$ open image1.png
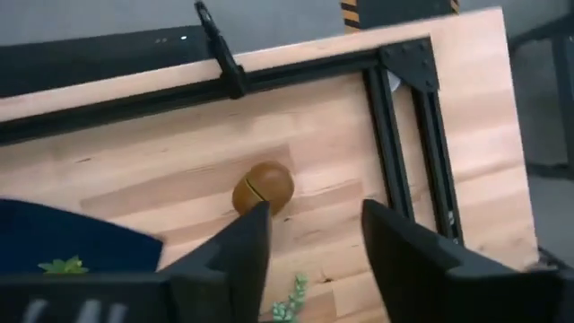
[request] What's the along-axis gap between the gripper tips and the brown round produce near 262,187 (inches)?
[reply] 6.2 inches
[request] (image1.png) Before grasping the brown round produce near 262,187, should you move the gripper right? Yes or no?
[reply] no
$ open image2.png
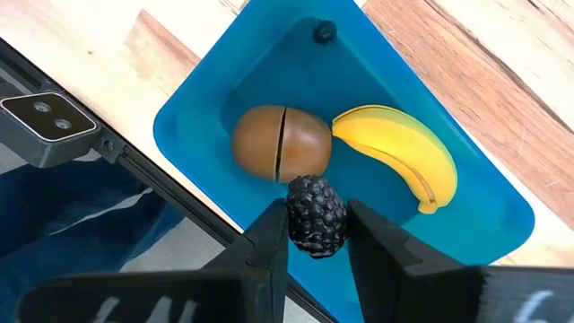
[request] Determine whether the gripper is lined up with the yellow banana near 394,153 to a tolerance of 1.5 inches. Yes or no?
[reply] no
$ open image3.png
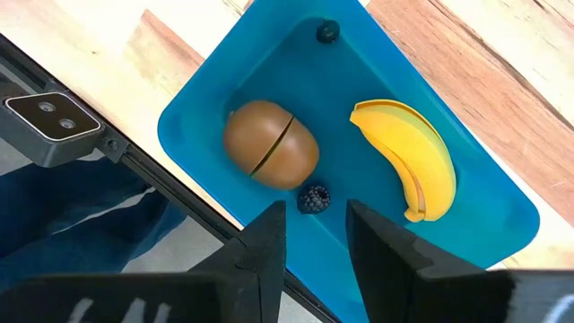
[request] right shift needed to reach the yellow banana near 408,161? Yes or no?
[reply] yes
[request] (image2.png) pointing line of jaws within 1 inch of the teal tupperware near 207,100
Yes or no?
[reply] no
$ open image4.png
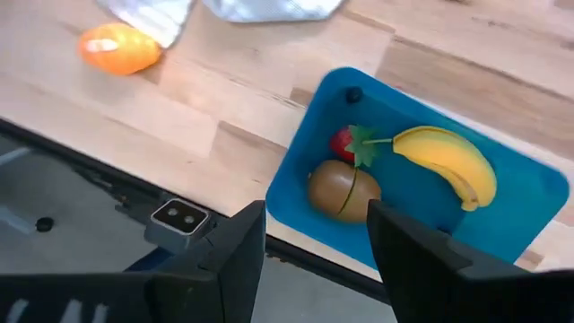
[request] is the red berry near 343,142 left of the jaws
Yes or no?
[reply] no
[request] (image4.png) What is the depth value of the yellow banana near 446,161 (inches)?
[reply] 9.1 inches
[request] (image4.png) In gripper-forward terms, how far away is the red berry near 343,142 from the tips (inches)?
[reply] 5.6 inches
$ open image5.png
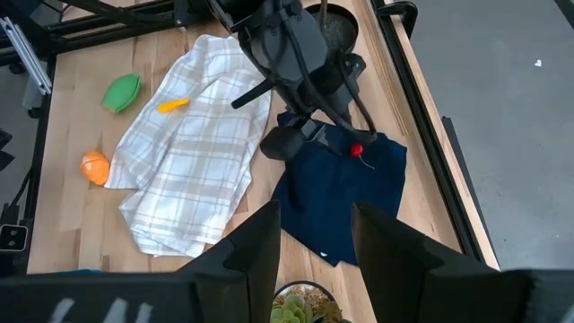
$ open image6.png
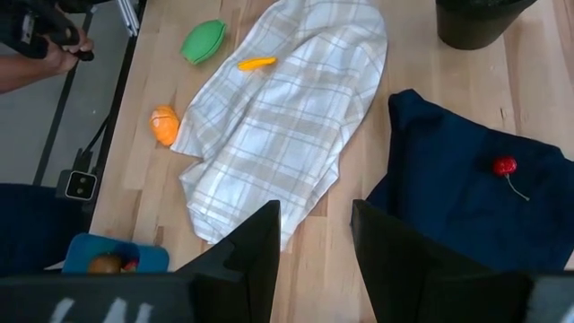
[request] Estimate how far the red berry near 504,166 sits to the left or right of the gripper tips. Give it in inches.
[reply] 8.8 inches right
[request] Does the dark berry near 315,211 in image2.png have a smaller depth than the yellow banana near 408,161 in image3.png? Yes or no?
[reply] yes
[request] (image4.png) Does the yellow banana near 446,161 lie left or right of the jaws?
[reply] right
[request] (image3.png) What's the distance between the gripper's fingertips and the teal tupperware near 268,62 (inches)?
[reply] 5.2 inches
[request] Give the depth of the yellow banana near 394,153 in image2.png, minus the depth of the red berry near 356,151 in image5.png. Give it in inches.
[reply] -12.4 inches
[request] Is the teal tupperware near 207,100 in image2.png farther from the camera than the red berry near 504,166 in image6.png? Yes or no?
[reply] no
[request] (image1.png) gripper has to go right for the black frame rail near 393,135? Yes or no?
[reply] yes
